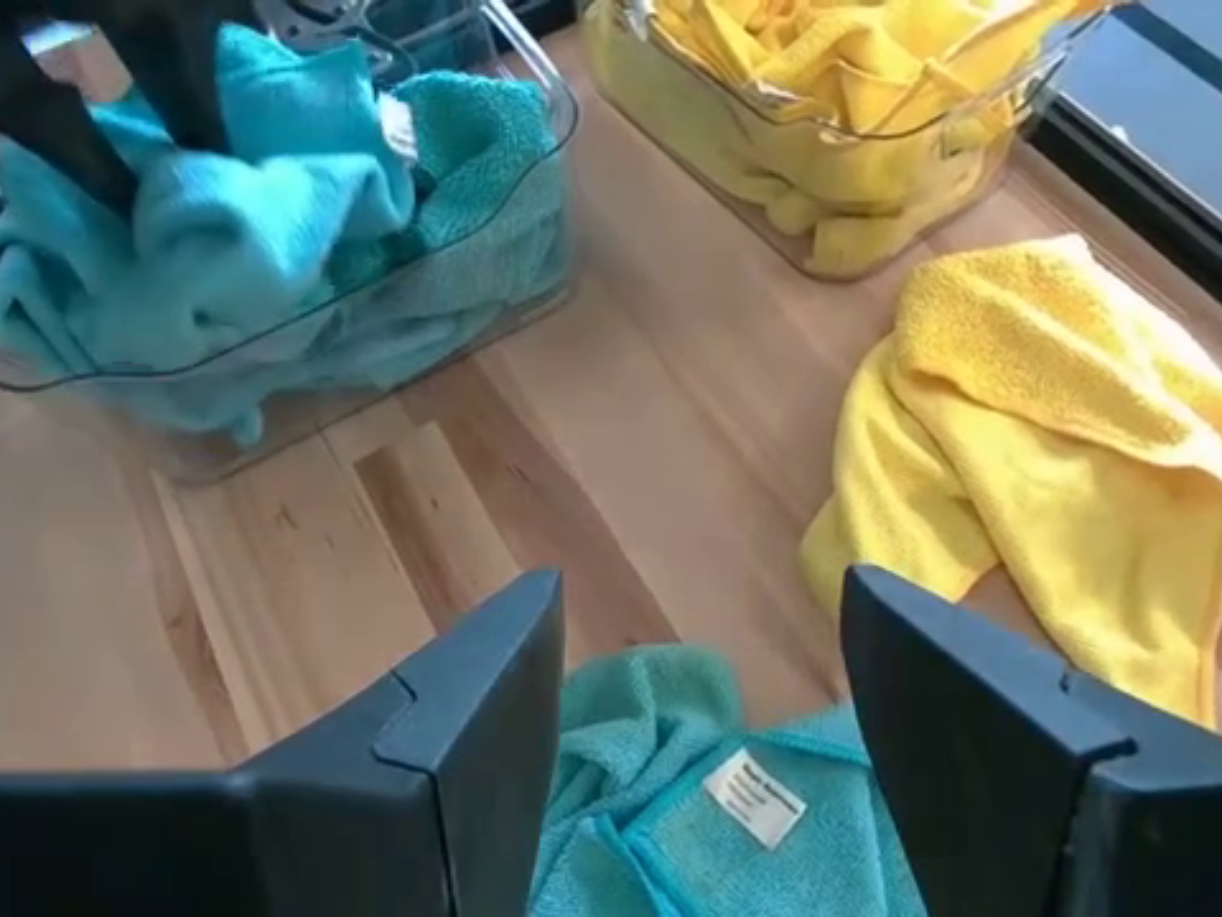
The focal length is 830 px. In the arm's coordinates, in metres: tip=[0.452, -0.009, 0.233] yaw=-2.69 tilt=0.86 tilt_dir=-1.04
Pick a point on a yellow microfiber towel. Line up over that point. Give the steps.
Yellow microfiber towel: pixel (1047, 434)
Spot straight below the gripper: (721, 792)
Error right in the image ≈ 0.147 m
Error up in the image ≈ 0.145 m
Image right, in the arm's axes = (cos(yaw), sin(yaw)) = (cos(-2.69), sin(-2.69)) = (-0.900, -0.436)
Image up, in the arm's axes = (-sin(yaw), cos(yaw)) = (0.436, -0.900)
Move = error right × image right + error up × image up = 0.147 × (-0.900, -0.436) + 0.145 × (0.436, -0.900) = (-0.069, -0.195) m
Goal = tip + move = (0.452, -0.009) + (-0.069, -0.195) = (0.383, -0.204) m
Distance to move = √((-0.069)² + (-0.195)²) = 0.207 m
Lined up before the move (within 0.02 m)? 0.207 ≥ 0.02, so no
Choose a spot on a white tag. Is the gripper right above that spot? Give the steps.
White tag: pixel (765, 806)
Spot straight below the gripper: (721, 792)
Error right in the image ≈ 0.015 m
Error up in the image ≈ -0.005 m
Image right, in the arm's axes = (cos(yaw), sin(yaw)) = (cos(-2.69), sin(-2.69)) = (-0.900, -0.436)
Image up, in the arm's axes = (-sin(yaw), cos(yaw)) = (0.436, -0.900)
Move = error right × image right + error up × image up = 0.015 × (-0.900, -0.436) + (-0.005) × (0.436, -0.900) = (-0.016, -0.002) m
Goal = tip + move = (0.452, -0.009) + (-0.016, -0.002) = (0.436, -0.011) m
Distance to move = √((-0.016)² + (-0.002)²) = 0.016 m
Lined up (within 0.02 m)? 0.016 < 0.02, so yes
